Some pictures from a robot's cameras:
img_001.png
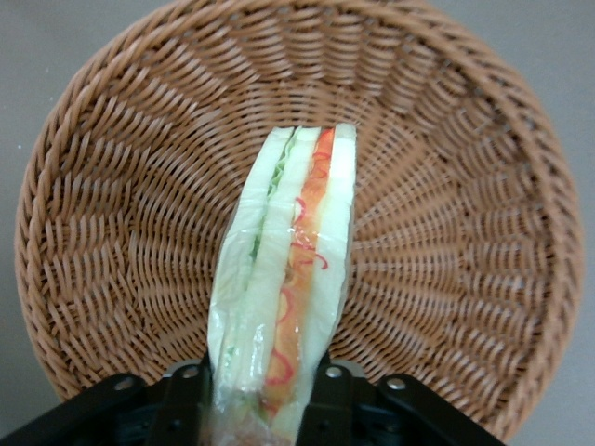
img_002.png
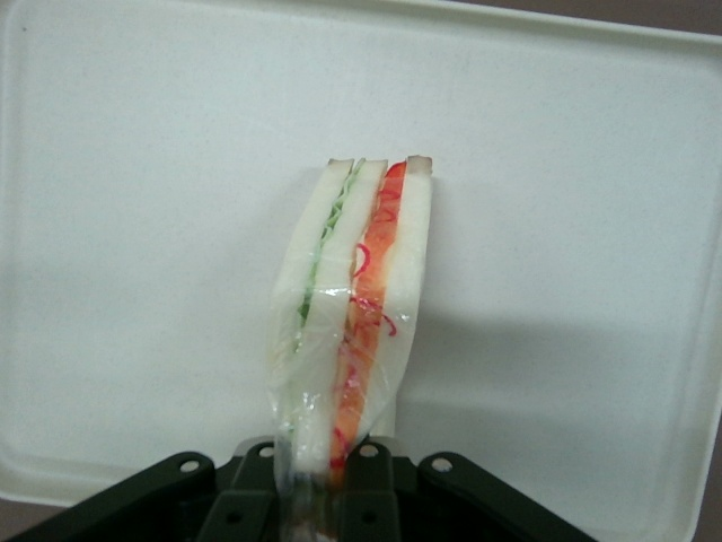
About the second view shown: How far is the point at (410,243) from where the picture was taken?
15.2 cm.
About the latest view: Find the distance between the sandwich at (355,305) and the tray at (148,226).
14.1 cm.
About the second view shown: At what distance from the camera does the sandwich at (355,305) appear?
13.2 cm.
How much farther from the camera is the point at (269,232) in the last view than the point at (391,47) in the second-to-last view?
3.6 cm.
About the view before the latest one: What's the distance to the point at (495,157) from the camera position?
18.9 cm.
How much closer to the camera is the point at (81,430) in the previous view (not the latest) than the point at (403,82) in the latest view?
11.7 cm.
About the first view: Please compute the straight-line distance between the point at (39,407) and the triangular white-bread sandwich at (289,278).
25.1 cm.
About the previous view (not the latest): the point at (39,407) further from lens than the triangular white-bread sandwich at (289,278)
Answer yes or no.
Yes.
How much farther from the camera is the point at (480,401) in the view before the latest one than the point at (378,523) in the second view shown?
11.8 cm.
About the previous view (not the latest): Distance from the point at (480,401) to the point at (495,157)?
13.6 cm.
